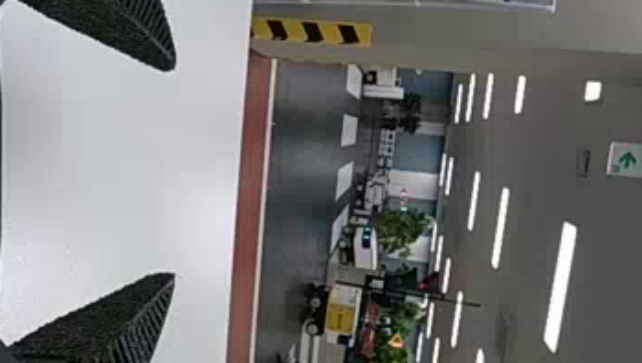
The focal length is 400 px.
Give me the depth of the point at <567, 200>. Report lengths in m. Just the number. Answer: 3.83
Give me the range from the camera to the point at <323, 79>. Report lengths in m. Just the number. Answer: 4.79
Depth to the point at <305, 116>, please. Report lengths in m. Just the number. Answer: 4.18
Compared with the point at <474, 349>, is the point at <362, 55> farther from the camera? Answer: No.
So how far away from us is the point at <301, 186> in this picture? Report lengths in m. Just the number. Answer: 4.43
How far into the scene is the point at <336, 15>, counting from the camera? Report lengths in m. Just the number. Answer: 1.97
